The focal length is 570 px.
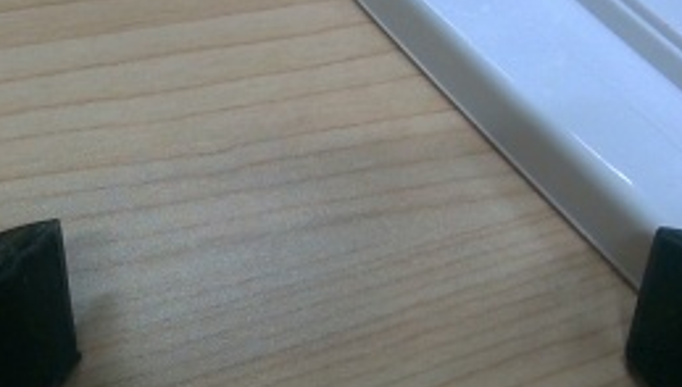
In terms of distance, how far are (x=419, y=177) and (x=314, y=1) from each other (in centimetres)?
5.2

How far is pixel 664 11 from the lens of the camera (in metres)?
0.132

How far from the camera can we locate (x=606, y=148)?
0.107 metres

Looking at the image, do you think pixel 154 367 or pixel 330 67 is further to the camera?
pixel 330 67

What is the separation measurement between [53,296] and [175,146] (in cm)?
4.8

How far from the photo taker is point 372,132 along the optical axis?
12.1cm

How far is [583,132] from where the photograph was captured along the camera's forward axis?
0.356 ft

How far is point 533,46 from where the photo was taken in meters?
0.118

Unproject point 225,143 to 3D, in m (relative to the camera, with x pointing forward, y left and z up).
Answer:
(0.117, 0.024, 0.010)

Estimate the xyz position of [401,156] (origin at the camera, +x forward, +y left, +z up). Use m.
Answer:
(0.119, -0.012, 0.007)

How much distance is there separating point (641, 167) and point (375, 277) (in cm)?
5.1

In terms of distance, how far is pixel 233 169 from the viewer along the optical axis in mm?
115

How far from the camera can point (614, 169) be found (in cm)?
10.5

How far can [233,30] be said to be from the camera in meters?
0.131

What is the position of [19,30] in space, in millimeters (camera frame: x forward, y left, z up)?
(127, 74, 37)

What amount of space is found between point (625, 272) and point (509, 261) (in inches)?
0.82

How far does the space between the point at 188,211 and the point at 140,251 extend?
1.2cm

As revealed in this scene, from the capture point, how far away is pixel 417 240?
0.110 meters

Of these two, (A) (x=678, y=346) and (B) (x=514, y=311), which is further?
(B) (x=514, y=311)

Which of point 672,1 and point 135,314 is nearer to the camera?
point 135,314

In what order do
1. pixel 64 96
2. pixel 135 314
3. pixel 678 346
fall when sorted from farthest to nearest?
pixel 64 96 > pixel 135 314 > pixel 678 346

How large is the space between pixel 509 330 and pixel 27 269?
0.079 metres

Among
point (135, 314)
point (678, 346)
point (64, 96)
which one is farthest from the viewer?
point (64, 96)
